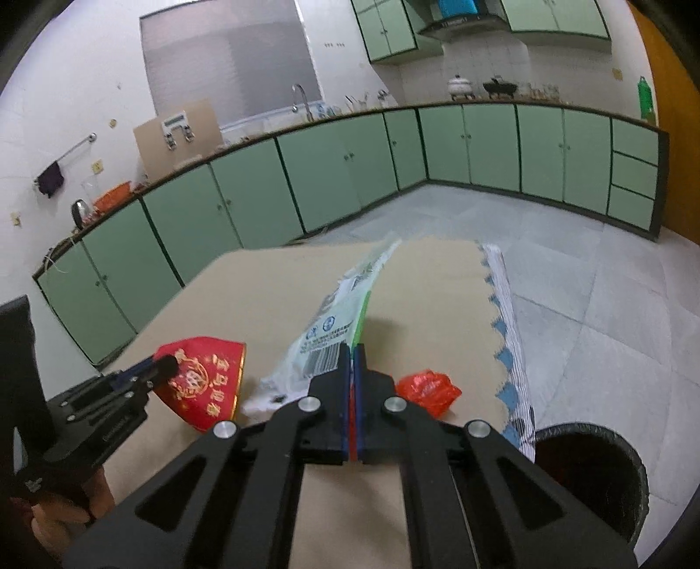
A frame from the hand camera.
Find the depth of pixel 229,90. I need it in metres.
1.463 m
So how far away from us is pixel 315,227 in this picture, in metres?
1.783 m
Of pixel 218,276 and pixel 382,487, which sits deeper in the scene?
Pixel 218,276
What's the distance from my viewpoint to pixel 167,321, in metres?
0.380 m
Ranking pixel 271,434 and pixel 500,138 by distance from the camera, which comes out farther?
Pixel 500,138
Measure pixel 218,276 to pixel 315,227, straight line. I need it in metres.
1.369 m
